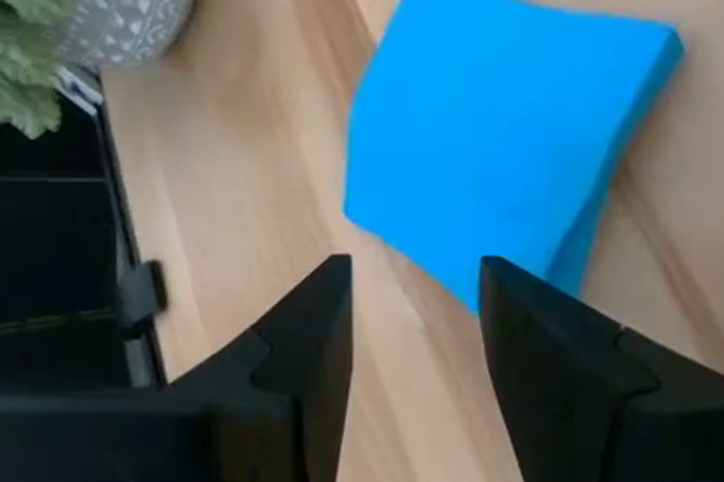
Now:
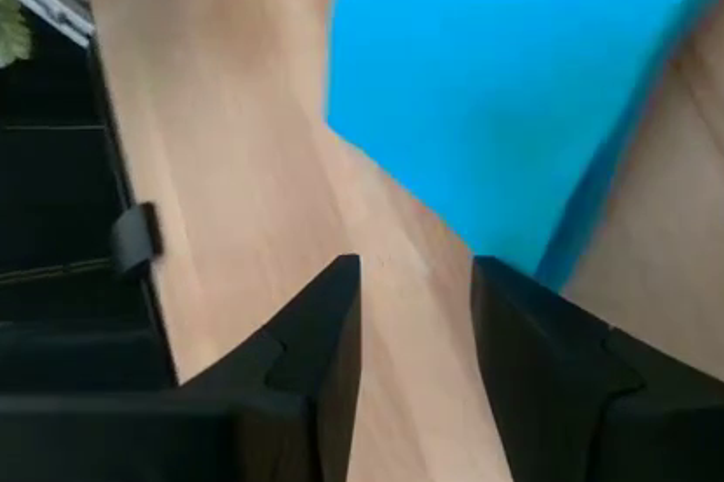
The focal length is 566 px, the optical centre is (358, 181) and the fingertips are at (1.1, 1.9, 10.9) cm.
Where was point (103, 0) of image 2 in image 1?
[114, 74]
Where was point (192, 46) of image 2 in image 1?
[205, 123]
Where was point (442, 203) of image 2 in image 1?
[438, 265]
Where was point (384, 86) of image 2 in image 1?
[390, 172]
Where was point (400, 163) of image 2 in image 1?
[404, 234]
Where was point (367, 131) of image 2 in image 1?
[378, 214]
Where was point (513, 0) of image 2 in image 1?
[498, 113]
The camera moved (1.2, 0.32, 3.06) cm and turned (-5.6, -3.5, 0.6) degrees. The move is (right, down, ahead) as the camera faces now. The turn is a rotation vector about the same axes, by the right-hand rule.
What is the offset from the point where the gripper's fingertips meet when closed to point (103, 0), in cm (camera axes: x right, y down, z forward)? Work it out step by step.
Same point in image 1: (114, 74)
Lens distortion: small
Corrected for the turn = (114, 74) rotated by (5.6, 3.5, -0.6) degrees = (148, 21)
Disparity in x = 148 - 103 = 45 px
Pixels from centre = 148 - 358 = -210 px
Depth = (focal length * move right - pixels from centre * move ahead) / disparity = (566 * 1.2 - (-210) * 3.06) / 45 = (679.2 - (-642.6)) / 45 = 1321.8 / 45 = 29.4 cm
Right of the camera = (x - centre x) * depth / focal length = (103 - 358) * 29.4 / 566 = -13.2 cm
Down from the camera = (y - centre y) * depth / focal length = (0 - 181) * 29.4 / 566 = -9.4 cm
From the fingertips = (right, down, depth) - fingertips = (-13.2, -9.4, 29.4) - (1.1, 1.9, 10.9) = (-14.3, -11.3, 18.5) cm
Between the fingers? no
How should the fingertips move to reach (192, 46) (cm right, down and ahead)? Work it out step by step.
Same point in image 1: (205, 123)
Lens distortion: small
Corrected for the turn = (205, 123) rotated by (5.6, 3.5, -0.6) degrees = (239, 69)
Disparity in x = 239 - 192 = 47 px
Pixels from centre = 239 - 358 = -119 px
Depth = (focal length * move right - pixels from centre * move ahead) / disparity = (566 * 1.2 - (-119) * 3.06) / 47 = (679.2 - (-364.14)) / 47 = 1043.34 / 47 = 22.2 cm
Right of the camera = (x - centre x) * depth / focal length = (192 - 358) * 22.2 / 566 = -6.5 cm
Down from the camera = (y - centre y) * depth / focal length = (46 - 181) * 22.2 / 566 = -5.3 cm
From the fingertips = (right, down, depth) - fingertips = (-6.5, -5.3, 22.2) - (1.1, 1.9, 10.9) = (-7.6, -7.2, 11.3) cm
Between the fingers? no
